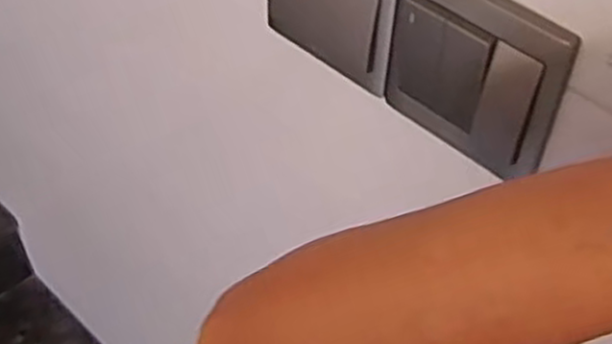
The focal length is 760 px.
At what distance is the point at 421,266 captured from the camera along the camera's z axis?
0.712ft

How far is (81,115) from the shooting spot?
129.2 cm

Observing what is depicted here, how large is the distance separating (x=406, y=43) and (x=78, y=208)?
100.6cm

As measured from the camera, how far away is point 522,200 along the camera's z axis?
0.689 feet

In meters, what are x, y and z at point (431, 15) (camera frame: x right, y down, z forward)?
(0.054, -0.067, 0.319)

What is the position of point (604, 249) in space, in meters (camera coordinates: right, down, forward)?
(0.081, 0.021, 0.201)

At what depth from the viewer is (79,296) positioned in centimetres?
122.8

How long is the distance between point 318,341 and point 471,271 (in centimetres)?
5.0

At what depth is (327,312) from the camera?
22.7 cm

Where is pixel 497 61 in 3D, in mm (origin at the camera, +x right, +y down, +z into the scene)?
(80, -46, 309)

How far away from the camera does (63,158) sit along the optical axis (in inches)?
51.06

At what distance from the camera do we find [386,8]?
13.56 inches

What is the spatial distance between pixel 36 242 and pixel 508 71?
3.464 ft

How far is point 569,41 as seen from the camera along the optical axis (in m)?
0.29

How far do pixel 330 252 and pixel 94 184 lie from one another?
1.10 metres

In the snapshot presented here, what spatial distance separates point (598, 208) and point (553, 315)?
0.03 m

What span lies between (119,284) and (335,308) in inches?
41.65

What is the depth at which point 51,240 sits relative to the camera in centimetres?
122.5
